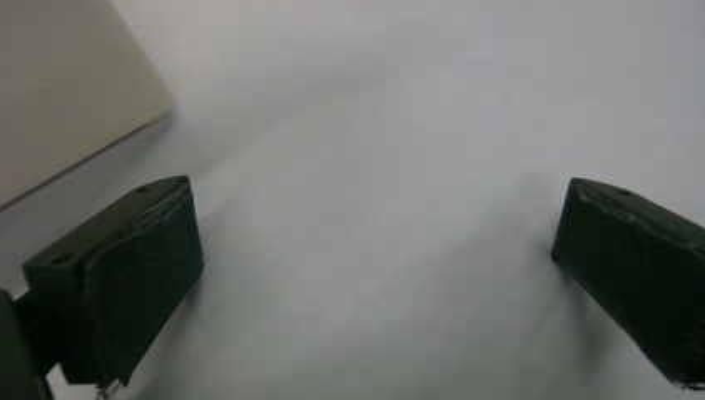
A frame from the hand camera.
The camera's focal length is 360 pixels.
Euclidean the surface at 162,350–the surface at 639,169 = 14 centimetres.
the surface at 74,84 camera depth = 11 centimetres.
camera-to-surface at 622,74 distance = 12 centimetres.
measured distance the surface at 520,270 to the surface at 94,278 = 9 centimetres.
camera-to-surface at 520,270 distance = 10 centimetres.
